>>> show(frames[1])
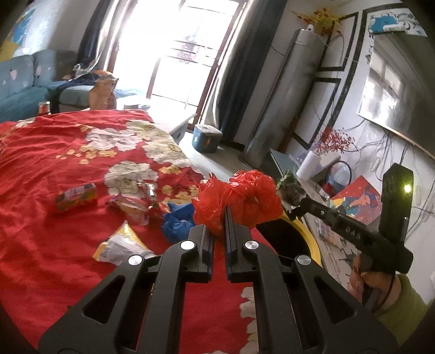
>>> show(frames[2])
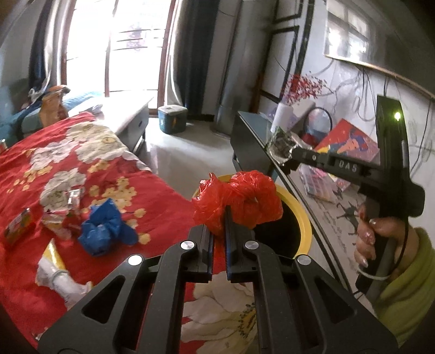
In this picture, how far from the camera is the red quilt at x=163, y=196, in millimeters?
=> around 247 millimeters
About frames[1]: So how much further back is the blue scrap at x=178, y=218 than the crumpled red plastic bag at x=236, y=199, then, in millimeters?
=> around 111 millimeters
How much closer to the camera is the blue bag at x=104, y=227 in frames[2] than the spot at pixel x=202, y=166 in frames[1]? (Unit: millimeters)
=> 1437 millimeters
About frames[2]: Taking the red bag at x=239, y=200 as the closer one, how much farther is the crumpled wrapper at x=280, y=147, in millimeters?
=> around 101 millimeters
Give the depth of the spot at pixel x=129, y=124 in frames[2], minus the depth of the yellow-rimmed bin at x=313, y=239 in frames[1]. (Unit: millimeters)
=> 472 millimeters
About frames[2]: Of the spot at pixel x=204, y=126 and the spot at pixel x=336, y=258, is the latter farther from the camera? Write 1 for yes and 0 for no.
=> 0
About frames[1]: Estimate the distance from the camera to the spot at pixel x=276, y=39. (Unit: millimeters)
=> around 1433 millimeters
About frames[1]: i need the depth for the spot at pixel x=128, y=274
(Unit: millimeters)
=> around 55 millimeters
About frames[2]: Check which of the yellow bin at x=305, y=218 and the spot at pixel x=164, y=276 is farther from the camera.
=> the yellow bin at x=305, y=218
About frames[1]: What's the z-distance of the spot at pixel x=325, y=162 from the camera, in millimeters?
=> around 1045 millimeters
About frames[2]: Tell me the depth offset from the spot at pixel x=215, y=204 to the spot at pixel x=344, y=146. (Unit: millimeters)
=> around 536 millimeters
